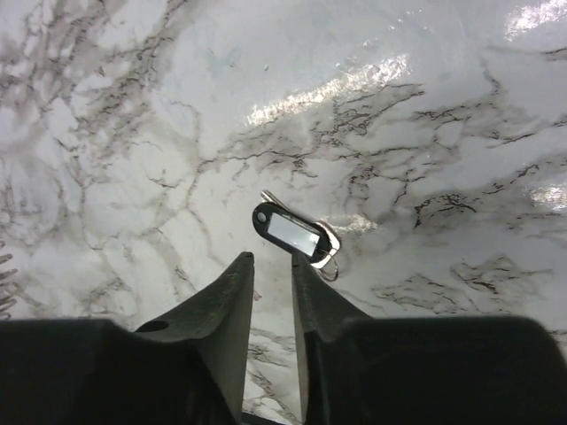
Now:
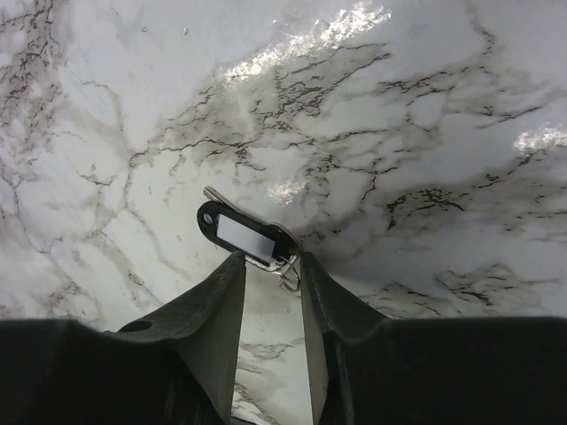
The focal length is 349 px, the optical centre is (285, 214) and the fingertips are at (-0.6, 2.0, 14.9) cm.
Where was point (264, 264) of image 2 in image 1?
[307, 256]
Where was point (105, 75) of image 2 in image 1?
[192, 97]
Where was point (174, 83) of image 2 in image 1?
[250, 106]
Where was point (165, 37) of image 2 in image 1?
[248, 71]
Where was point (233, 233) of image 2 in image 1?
[283, 229]
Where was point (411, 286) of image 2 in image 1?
[431, 277]
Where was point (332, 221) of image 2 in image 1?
[368, 221]
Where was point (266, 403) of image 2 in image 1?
[288, 398]
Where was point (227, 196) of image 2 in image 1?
[280, 198]
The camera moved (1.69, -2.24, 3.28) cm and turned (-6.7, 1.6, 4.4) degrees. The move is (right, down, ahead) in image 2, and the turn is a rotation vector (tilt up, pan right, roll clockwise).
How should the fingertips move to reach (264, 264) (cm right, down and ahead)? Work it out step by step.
In image 1: (307, 256)
Lens distortion: small
Corrected for the turn = (307, 256) rotated by (6.7, -1.6, -4.4) degrees = (299, 214)
Shift in y = 214 − 264 = -50 px
Pixels from centre = 214 − 214 = 0 px
Depth = (focal length × move down − pixels from centre × move ahead) ÷ shift = (349 × (-2.24) − 0 × 3.28) ÷ (-50) = (-781.76 − 0) ÷ (-50) = -781.76 ÷ (-50) = 15.6 cm
Right of the camera = (x − centre x) × depth ÷ focal length = (264 − 285) × 15.6 ÷ 349 = -0.9 cm
Down from the camera = (y − centre y) × depth ÷ focal length = (264 − 214) × 15.6 ÷ 349 = 2.2 cm
From the fingertips = (right, down, depth) − fingertips = (-0.9, 2.2, 15.6) − (-0.6, 2.0, 14.9) = (-0.3, 0.2, 0.7) cm
Between the fingers? yes
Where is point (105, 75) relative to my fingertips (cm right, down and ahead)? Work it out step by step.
In image 1: (192, 97)
Lens distortion: small
Corrected for the turn = (192, 97) rotated by (6.7, -1.6, -4.4) degrees = (166, 57)
Shift in x = 166 − 105 = 61 px
Pixels from centre = 166 − 285 = -119 px
Depth = (focal length × move right − pixels from centre × move ahead) ÷ shift = (349 × 1.69 − (-119) × 3.28) ÷ 61 = (589.81 − (-390.32)) ÷ 61 = 980.13 ÷ 61 = 16.1 cm
Right of the camera = (x − centre x) × depth ÷ focal length = (105 − 285) × 16.1 ÷ 349 = -8.3 cm
Down from the camera = (y − centre y) × depth ÷ focal length = (75 − 214) × 16.1 ÷ 349 = -6.4 cm
From the fingertips = (right, down, depth) − fingertips = (-8.3, -6.4, 16.1) − (-0.6, 2.0, 14.9) = (-7.7, -8.4, 1.2) cm
Between the fingers? no
